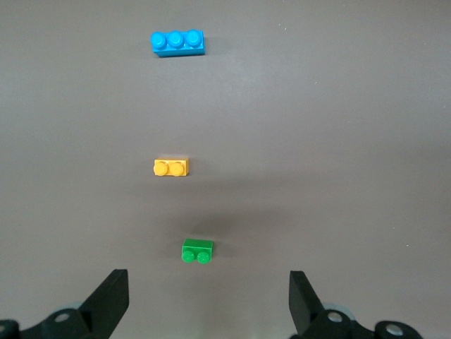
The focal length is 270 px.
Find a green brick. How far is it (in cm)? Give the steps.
Position in the image: (198, 251)
Edge pixels: (181, 250), (212, 252)
Span in the image = √((212 − 181)² + (252 − 250)²) = 31 px
Actual span ≈ 6.5 cm
Distance from the camera = focal length × actual span / span in the image = 270 × 6.5 / 31 = 56.6 cm
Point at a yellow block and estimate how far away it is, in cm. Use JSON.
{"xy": [172, 167], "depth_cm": 53.4}
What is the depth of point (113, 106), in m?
0.555
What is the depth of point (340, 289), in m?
0.631
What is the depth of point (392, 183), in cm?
58.1
